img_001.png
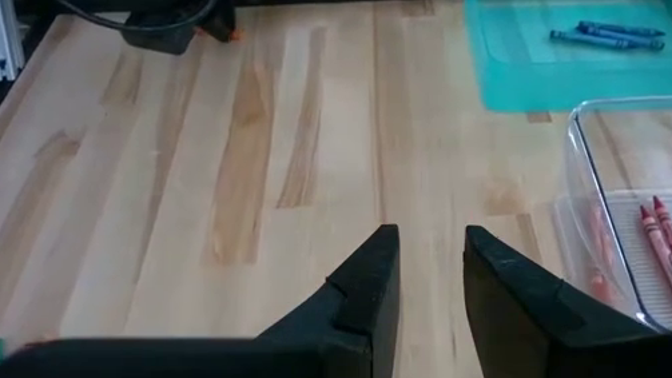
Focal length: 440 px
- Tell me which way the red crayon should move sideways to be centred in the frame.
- left
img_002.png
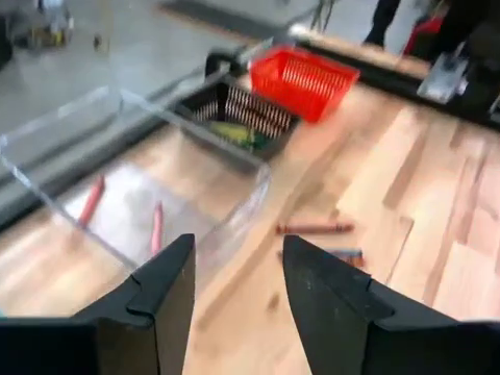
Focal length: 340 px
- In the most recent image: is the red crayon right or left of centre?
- left
